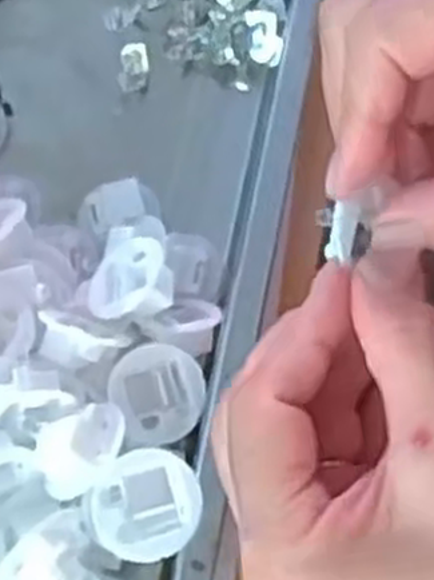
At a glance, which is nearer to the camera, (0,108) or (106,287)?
(106,287)

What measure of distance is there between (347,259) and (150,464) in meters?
0.112

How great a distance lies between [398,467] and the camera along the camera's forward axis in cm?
24.3

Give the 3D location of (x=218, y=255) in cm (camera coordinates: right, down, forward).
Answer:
(0.1, -1.4, 41.9)

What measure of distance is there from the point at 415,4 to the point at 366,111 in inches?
1.19

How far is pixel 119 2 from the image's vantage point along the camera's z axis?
0.477 m

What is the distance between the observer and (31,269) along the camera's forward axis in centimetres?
38.8

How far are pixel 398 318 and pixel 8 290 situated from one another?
0.585 ft

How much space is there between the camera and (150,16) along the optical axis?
0.473 metres

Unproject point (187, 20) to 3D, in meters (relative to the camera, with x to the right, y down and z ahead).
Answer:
(-0.013, -0.122, 0.459)

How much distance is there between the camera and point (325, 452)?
0.289 metres

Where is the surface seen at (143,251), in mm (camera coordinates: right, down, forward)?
(-27, -15, 392)

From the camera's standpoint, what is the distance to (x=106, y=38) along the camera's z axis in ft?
1.545

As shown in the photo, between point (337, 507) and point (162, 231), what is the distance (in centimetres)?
19.3

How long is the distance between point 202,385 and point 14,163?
0.463 ft

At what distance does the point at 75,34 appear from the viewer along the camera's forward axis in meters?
0.473

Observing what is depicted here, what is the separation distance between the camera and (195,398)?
1.240 ft

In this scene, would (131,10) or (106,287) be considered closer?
(106,287)

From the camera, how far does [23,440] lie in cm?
35.5

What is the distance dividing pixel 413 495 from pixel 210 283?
188 millimetres
